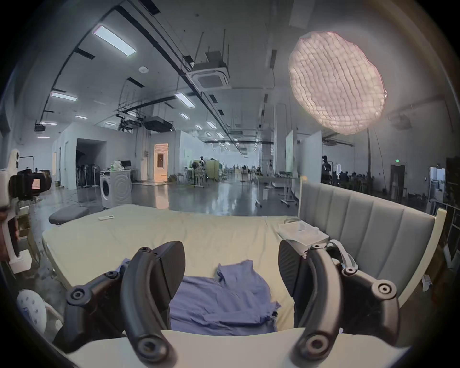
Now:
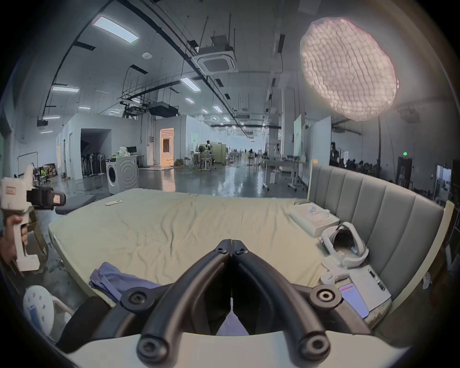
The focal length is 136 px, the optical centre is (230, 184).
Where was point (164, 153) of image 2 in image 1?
[158, 169]
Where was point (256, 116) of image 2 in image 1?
[249, 132]
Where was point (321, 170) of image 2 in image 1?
[310, 188]
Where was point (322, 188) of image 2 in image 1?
[311, 205]
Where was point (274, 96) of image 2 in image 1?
[266, 112]
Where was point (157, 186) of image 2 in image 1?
[150, 202]
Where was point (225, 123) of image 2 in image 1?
[219, 139]
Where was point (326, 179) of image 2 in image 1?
[315, 197]
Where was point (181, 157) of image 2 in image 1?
[175, 172]
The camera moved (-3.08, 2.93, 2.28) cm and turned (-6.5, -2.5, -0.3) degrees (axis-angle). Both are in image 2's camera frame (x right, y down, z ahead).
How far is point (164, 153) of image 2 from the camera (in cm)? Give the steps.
In image 1: (158, 169)
Lens distortion: too large to triangulate
Depth ~ 708.4 cm
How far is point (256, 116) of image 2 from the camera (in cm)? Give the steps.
In image 1: (249, 132)
Lens distortion: too large to triangulate
Depth ~ 672.5 cm
